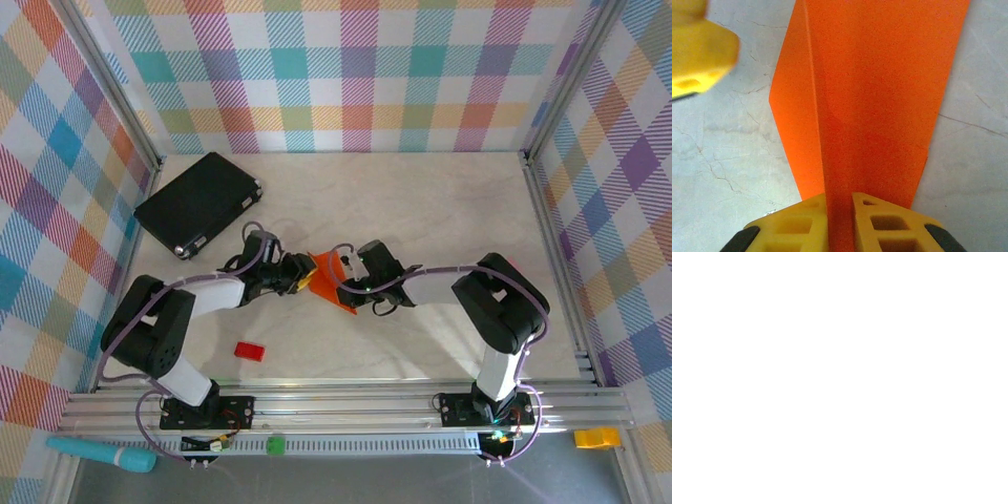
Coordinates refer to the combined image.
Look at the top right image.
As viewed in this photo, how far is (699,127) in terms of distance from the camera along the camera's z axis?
0.557ft

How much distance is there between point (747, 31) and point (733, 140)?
80 millimetres

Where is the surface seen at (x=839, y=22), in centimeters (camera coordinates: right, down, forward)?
(0.1, -5.4, 10.6)

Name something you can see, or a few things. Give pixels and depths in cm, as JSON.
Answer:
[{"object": "paper", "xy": [877, 105], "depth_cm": 9.3}]

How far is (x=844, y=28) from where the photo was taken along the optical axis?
104 mm

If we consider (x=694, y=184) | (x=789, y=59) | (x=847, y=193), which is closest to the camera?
(x=847, y=193)

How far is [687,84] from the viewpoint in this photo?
10.3 cm

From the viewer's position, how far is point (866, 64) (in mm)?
97

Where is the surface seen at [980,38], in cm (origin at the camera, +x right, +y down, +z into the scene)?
(5.5, -3.4, 7.8)

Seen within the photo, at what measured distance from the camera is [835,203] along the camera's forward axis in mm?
91

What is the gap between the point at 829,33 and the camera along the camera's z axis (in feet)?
0.353

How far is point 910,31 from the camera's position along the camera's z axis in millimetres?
88

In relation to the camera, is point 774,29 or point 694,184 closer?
point 774,29

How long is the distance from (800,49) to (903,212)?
0.097 meters

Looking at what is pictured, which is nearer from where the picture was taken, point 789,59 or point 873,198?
point 873,198

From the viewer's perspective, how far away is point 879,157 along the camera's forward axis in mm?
90

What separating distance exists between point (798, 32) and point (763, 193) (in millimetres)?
99
